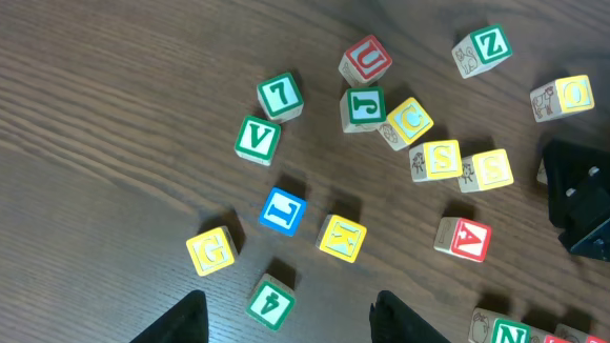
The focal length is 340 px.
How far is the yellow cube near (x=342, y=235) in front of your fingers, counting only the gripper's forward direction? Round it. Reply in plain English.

Approx. 15 centimetres.

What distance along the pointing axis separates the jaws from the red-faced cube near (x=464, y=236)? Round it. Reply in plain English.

About 16 centimetres.

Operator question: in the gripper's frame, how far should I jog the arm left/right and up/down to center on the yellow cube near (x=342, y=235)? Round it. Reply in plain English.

It's 4 centimetres right and 8 centimetres down.

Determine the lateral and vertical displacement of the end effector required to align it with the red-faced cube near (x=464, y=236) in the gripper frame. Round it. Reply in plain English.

You'd move 14 centimetres right and 8 centimetres down.

